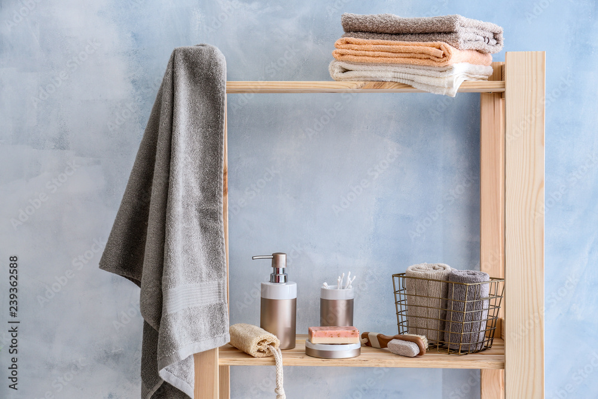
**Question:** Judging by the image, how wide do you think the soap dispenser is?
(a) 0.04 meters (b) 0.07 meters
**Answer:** b

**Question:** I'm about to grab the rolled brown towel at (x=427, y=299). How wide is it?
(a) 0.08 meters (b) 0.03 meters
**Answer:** a

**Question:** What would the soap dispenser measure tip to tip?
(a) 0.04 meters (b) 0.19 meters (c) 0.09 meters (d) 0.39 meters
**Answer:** b

